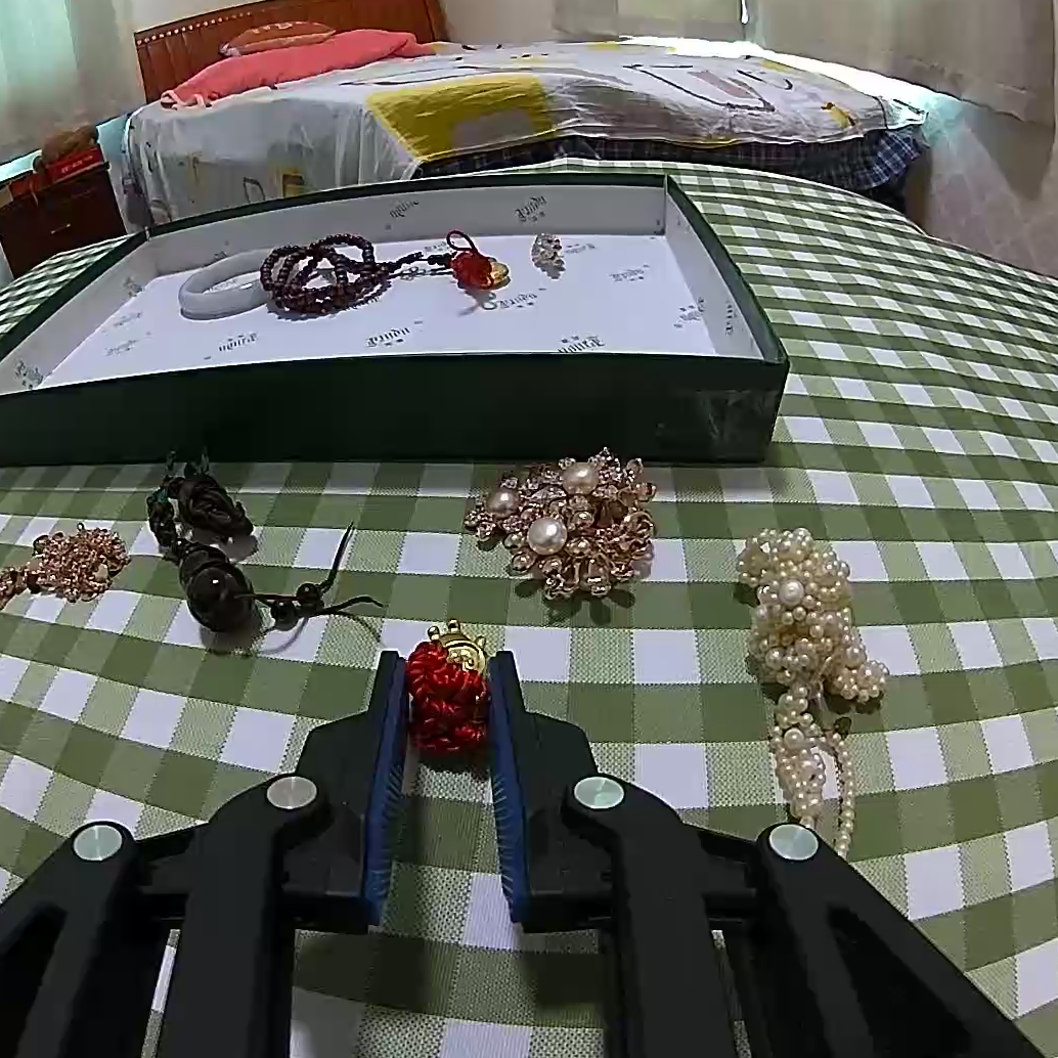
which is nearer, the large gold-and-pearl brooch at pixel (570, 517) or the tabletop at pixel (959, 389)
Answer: the large gold-and-pearl brooch
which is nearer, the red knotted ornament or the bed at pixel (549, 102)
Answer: the red knotted ornament
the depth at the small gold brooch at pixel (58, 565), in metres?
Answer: 0.170 meters
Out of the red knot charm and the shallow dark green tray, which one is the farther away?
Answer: the red knot charm
